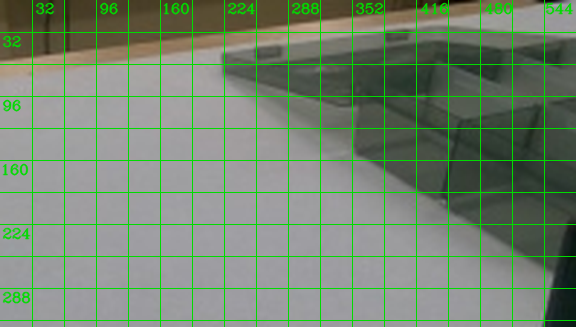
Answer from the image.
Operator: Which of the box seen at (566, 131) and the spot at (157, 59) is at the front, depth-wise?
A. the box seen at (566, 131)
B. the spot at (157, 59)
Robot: A.
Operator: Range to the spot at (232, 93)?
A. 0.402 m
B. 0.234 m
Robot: A.
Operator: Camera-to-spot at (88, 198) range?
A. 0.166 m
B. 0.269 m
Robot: B.
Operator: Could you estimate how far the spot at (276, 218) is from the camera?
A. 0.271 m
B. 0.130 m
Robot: A.
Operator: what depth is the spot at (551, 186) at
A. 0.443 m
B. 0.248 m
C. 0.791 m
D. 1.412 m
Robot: B.
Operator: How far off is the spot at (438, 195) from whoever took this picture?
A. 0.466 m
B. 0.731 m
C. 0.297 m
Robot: C.
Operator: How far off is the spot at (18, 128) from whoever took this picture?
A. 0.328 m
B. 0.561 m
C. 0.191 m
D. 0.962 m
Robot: A.
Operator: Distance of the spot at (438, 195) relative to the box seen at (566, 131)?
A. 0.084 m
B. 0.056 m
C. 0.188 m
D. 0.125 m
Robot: B.
